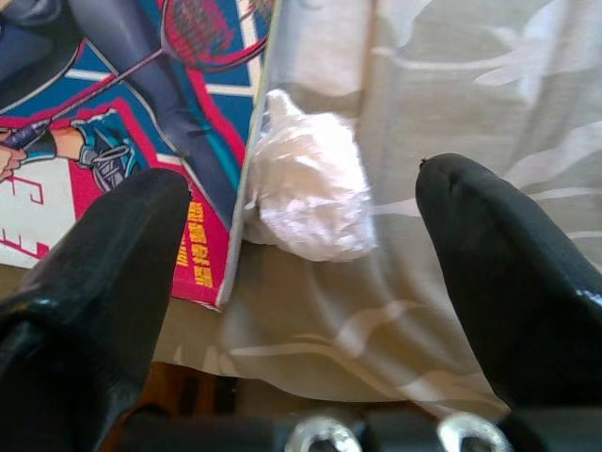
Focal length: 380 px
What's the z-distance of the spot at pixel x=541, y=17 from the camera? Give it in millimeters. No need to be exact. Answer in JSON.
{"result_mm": 125}
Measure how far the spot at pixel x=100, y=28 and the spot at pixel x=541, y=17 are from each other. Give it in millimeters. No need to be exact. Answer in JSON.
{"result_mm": 157}
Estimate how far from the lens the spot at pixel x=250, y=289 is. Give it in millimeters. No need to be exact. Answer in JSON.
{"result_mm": 160}
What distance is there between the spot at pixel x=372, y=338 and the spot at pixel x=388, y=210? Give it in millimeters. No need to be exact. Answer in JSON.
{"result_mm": 54}
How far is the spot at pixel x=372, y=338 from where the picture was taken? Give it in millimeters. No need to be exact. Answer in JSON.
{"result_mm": 156}
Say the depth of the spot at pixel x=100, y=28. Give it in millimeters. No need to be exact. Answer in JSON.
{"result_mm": 145}
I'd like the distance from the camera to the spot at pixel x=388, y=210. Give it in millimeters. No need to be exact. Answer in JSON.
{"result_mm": 145}
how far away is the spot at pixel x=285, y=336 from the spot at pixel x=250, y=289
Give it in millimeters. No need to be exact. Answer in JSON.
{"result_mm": 27}
